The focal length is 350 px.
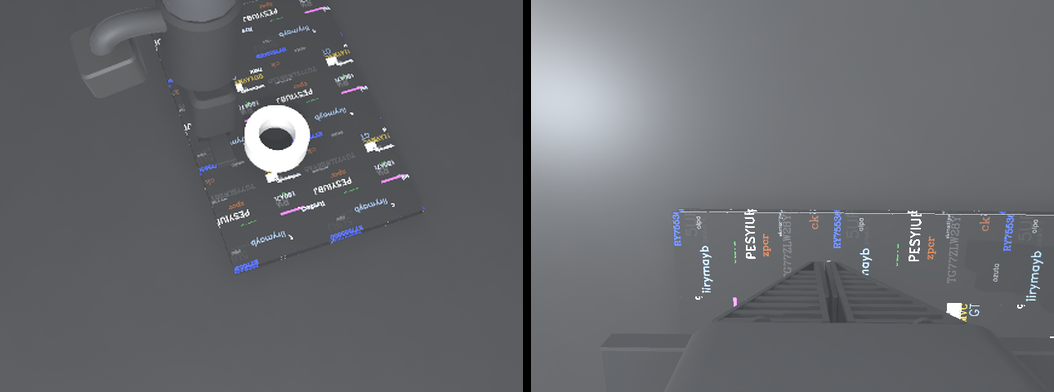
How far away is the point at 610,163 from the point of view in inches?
8.37

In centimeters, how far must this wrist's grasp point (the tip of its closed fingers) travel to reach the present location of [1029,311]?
15.1

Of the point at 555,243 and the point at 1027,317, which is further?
the point at 555,243

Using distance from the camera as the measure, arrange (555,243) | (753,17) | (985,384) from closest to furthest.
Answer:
1. (985,384)
2. (753,17)
3. (555,243)

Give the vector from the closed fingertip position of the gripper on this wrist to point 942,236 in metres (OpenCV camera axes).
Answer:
(0.073, -0.007, 0.074)

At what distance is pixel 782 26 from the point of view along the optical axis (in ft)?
0.630

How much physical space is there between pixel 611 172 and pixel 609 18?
8.7cm

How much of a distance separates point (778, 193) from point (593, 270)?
0.130 metres

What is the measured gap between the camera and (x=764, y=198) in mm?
210

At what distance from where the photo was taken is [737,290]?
0.693 ft

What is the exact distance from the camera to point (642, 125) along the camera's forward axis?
20.7 centimetres

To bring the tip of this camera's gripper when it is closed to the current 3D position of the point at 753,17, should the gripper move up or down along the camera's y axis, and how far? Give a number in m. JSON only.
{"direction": "up", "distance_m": 0.126}

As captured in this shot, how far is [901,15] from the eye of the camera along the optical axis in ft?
0.613

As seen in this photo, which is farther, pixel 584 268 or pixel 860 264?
pixel 584 268

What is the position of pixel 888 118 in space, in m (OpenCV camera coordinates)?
(0.053, -0.043, 0.197)

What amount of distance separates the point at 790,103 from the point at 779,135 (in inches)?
0.76

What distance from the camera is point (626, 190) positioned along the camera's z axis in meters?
0.215

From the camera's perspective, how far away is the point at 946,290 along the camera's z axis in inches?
7.96

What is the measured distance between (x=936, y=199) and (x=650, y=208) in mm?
170

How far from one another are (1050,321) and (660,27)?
10.83 inches

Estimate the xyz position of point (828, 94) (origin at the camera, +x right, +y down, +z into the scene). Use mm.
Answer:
(20, -57, 197)

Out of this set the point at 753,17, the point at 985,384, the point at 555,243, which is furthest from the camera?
the point at 555,243

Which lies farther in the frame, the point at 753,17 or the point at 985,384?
the point at 753,17

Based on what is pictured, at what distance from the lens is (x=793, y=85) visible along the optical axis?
0.197m

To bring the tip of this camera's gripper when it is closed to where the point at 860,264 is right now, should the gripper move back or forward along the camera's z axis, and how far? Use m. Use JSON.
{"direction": "forward", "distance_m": 0.080}

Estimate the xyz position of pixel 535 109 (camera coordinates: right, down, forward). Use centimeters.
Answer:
(-15.2, -5.2, 21.0)

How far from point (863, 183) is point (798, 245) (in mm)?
52
